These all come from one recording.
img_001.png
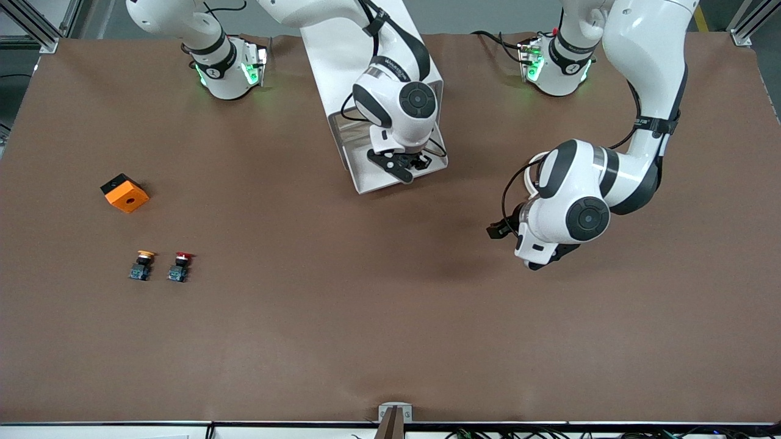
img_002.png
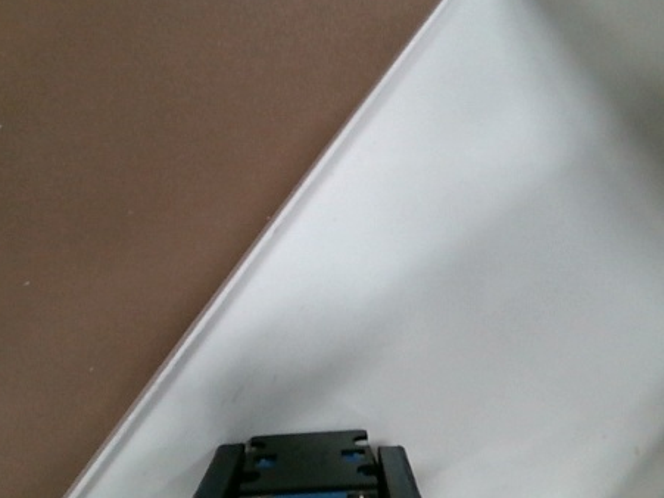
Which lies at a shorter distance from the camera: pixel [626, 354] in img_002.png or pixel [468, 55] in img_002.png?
pixel [468, 55] in img_002.png

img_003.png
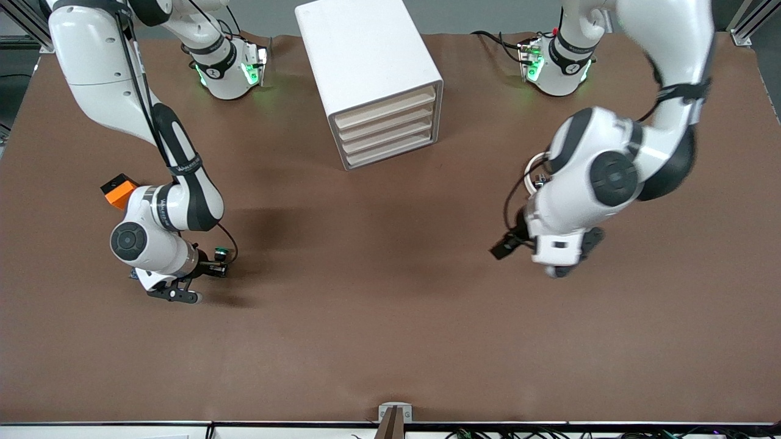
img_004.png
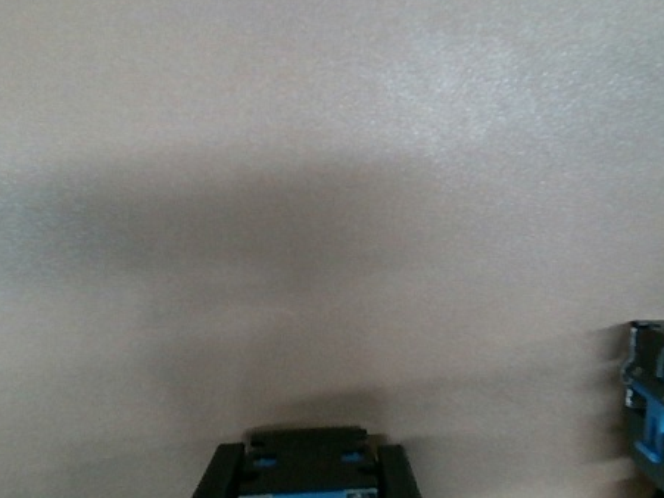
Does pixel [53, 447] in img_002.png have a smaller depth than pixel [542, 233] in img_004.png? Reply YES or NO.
NO

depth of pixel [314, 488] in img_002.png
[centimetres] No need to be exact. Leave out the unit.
13

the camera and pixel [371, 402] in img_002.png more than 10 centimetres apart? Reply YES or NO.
YES

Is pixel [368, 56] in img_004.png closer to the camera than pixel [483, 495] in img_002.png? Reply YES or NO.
YES

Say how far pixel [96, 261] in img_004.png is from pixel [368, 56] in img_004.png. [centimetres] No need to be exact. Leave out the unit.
9

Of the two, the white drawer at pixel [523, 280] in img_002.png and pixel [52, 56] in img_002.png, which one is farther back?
pixel [52, 56] in img_002.png

